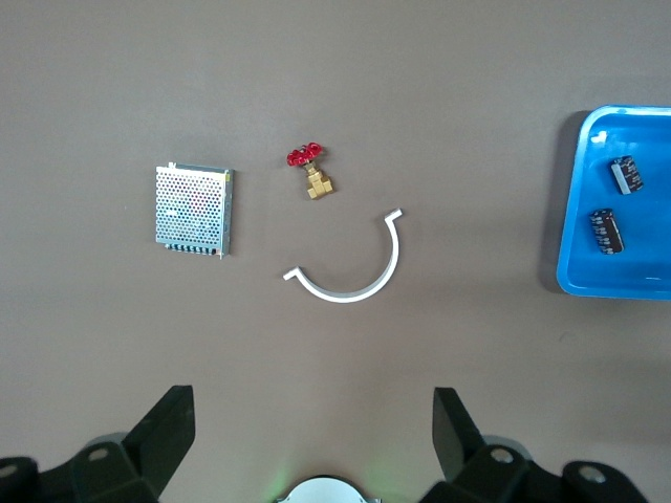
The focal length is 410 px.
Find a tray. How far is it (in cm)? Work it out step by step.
Pixel: (615, 131)
Edge pixels: (613, 106), (613, 297)
Span in the image = 297 - 106 = 191 px
True span ≈ 26.6 cm
Distance = focal length * true span / span in the image = 410 * 26.6 / 191 = 57.1 cm
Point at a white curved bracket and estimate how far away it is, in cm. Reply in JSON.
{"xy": [343, 298], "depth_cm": 61.6}
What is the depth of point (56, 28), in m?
0.571
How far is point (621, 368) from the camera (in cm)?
64.1
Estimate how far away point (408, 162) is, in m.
0.588
